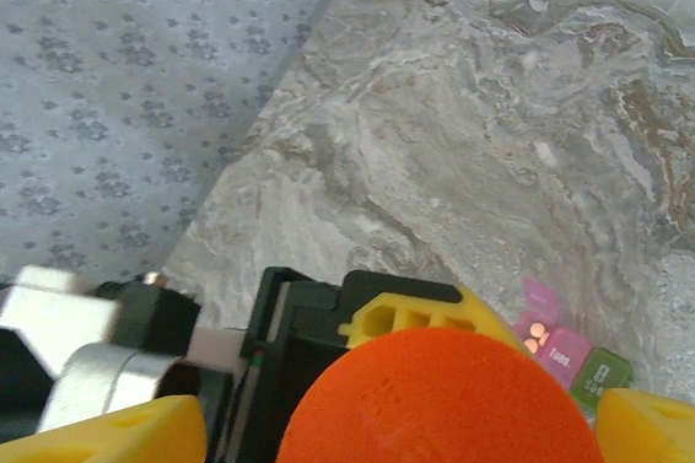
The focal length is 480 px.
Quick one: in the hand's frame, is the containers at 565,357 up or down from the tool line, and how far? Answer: Go 153 mm down.
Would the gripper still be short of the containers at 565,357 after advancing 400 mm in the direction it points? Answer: No.
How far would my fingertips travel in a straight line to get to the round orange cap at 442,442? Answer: 27 mm in a straight line.
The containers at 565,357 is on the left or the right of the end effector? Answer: For the containers at 565,357, it's right.
